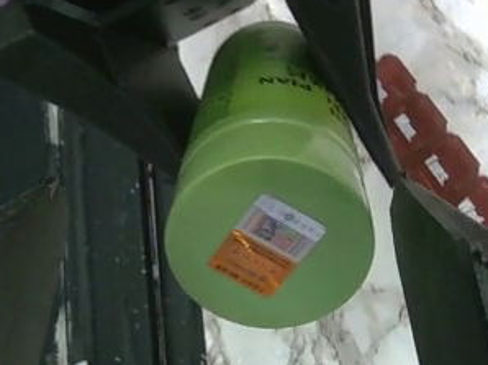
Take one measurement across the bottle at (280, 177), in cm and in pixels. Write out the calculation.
Physical size ≈ 4.5 cm
Endpoints: (187, 155), (365, 198)
Size in pixels = √((365 - 187)² + (198 - 155)²) = 183 px
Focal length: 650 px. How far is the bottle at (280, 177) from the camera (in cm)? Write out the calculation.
Depth = focal length × physical size / size in pixels = 650 × 4.5 / 183 = 16.0 cm
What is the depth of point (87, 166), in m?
0.45
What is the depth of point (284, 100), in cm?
16.8
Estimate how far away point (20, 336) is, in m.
0.12
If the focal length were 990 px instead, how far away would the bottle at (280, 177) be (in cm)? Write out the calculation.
Depth = focal length × physical size / size in pixels = 990 × 4.5 / 183 = 24.3 cm
